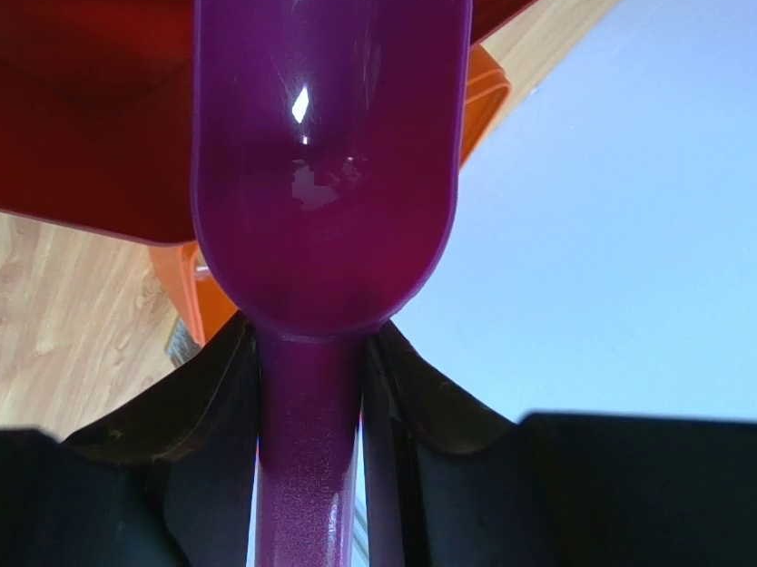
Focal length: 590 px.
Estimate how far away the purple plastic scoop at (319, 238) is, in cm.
10.3
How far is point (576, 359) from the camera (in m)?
0.557
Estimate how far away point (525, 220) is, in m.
0.559
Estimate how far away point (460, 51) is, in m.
0.096
